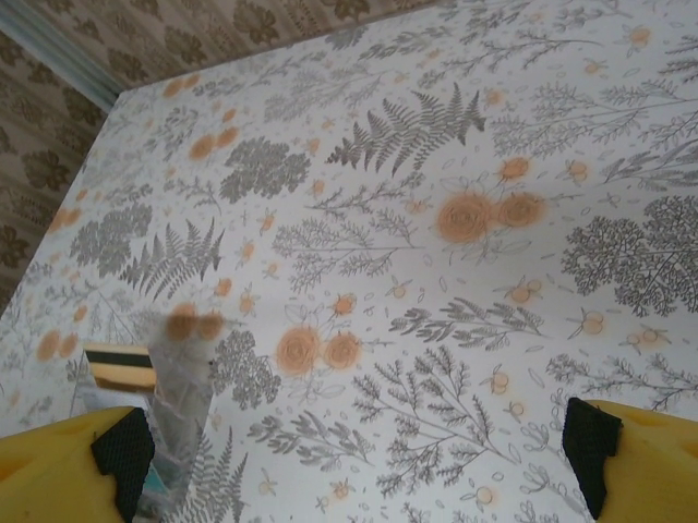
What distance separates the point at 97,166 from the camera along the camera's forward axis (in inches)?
25.71

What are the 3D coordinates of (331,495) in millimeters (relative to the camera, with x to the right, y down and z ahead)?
(-15, 162, 292)

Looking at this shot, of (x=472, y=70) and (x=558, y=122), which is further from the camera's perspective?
(x=472, y=70)

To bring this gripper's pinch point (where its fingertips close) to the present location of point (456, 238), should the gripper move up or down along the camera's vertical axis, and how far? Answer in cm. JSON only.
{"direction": "up", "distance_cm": 5.4}

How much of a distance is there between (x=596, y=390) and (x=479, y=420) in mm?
71

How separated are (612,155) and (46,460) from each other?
35.5 centimetres

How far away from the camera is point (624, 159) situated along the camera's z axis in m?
0.301

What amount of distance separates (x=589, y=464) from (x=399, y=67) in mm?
437

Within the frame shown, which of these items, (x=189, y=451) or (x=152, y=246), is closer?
(x=189, y=451)

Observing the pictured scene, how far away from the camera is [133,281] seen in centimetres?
48.8

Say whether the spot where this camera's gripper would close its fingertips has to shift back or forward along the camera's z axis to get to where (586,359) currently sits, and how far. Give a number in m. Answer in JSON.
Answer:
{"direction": "forward", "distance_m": 0.167}

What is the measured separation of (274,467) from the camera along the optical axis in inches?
12.54

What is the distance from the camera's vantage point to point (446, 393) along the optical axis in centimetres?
28.8

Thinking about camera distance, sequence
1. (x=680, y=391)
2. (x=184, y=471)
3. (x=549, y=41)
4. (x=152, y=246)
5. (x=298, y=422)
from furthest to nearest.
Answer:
(x=152, y=246) > (x=549, y=41) > (x=184, y=471) > (x=298, y=422) > (x=680, y=391)

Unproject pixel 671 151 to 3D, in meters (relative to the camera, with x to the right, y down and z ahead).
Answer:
(0.220, -0.075, 0.290)

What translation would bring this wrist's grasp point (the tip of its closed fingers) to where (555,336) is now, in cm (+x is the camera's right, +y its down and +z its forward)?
(13.0, 1.3, 18.0)

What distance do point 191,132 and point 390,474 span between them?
1.620 feet

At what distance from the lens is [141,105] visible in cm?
67.5

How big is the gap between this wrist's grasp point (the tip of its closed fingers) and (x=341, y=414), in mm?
234

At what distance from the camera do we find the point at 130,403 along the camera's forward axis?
335 mm

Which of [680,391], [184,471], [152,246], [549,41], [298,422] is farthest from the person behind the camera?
[152,246]

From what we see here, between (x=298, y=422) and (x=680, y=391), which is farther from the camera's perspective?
(x=298, y=422)

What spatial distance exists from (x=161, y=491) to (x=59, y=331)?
0.284m

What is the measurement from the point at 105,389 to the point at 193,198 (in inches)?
9.46

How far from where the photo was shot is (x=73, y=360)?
477 mm

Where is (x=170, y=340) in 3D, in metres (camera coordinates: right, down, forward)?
(-0.181, 0.079, 0.423)

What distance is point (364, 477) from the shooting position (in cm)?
28.7
